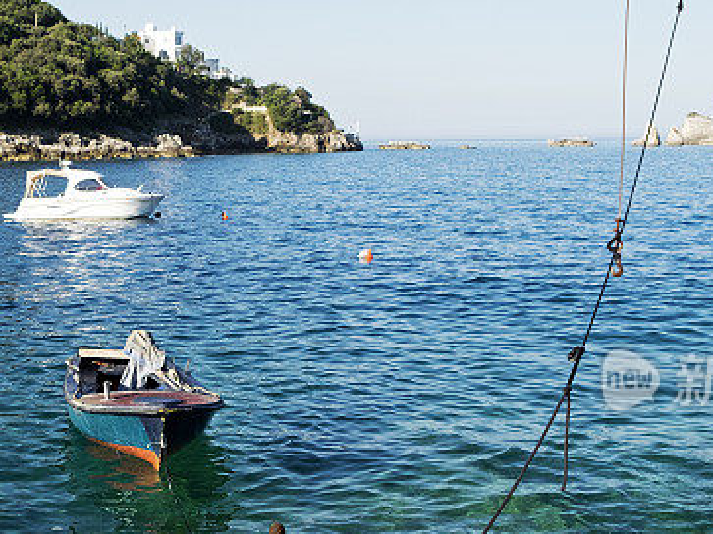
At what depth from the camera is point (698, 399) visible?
20.3 meters

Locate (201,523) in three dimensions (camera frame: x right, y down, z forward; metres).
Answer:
(-2.19, 3.62, 13.41)

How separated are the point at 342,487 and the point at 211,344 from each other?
11654mm

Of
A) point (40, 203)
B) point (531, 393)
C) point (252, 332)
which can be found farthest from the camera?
point (40, 203)

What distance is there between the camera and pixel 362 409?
19.2 m

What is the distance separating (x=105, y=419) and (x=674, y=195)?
70227 millimetres

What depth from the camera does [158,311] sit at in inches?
1186

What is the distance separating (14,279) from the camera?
34703mm

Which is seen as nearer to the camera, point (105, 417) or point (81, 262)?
point (105, 417)

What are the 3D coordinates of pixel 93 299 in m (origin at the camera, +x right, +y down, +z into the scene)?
(-8.64, 1.05, 31.50)

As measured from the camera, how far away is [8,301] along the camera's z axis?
1198 inches

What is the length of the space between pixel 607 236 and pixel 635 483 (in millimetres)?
38371

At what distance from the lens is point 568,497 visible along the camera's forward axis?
14.4 meters

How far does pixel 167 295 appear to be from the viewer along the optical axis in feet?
108

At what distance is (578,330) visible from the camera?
90.7 feet

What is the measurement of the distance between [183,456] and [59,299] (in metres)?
17.1

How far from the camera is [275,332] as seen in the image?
27087 millimetres

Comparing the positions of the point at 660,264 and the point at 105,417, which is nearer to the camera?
the point at 105,417

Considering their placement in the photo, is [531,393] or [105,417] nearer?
[105,417]

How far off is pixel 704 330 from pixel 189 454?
16.8m

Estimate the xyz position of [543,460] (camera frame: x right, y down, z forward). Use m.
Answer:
(3.02, 3.17, 16.12)

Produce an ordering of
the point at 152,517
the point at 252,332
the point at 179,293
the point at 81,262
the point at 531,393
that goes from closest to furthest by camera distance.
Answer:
the point at 152,517, the point at 531,393, the point at 252,332, the point at 179,293, the point at 81,262

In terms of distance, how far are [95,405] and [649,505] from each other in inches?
333
